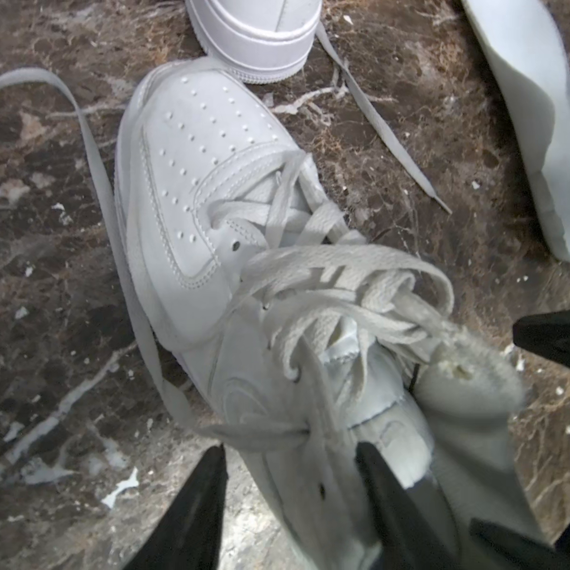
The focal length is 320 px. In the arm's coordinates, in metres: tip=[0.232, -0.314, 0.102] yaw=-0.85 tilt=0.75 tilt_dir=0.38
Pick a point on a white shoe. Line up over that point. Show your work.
White shoe: pixel (260, 34)
Going straight down, the gripper lands at: (238, 410)
Gap right in the picture ~ 0.000 m
Gap up in the picture ~ 0.188 m
Picture right, in the arm's axes = (cos(yaw), sin(yaw)) = (cos(-0.85), sin(-0.85)) = (0.660, -0.751)
Picture up, in the arm's axes = (-sin(yaw), cos(yaw)) = (0.751, 0.660)
Move = gap right * picture right + gap up * picture up = 0.000 * (0.660, -0.751) + 0.188 * (0.751, 0.660) = (0.141, 0.124) m
New position = tip + move = (0.232, -0.314) + (0.141, 0.124) = (0.373, -0.190) m
Distance to move = sqrt(0.141**2 + 0.124**2) = 0.188 m
Lined up to begin with (within 0.02 m)? 0.188 >= 0.02, so no
